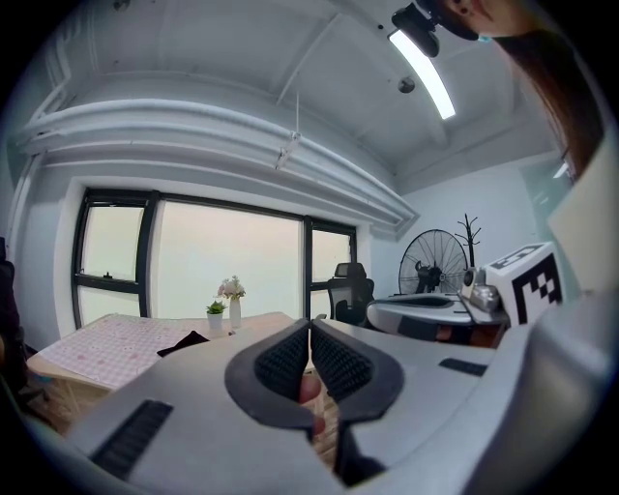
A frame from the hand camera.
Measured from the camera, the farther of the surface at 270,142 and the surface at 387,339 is the surface at 270,142.
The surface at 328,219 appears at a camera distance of 6.7 feet.
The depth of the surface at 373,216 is 7.6 feet.
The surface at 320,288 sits 6.2 feet from the camera.
